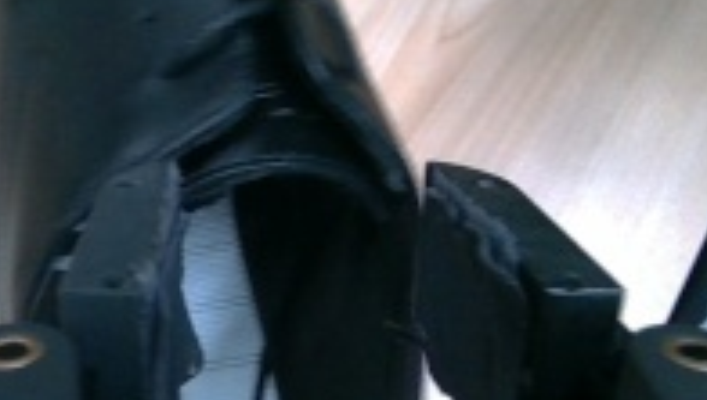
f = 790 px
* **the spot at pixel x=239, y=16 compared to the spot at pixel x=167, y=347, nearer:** spot at pixel x=167, y=347
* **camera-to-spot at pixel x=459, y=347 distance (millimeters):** 99
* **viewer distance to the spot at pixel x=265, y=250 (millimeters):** 224
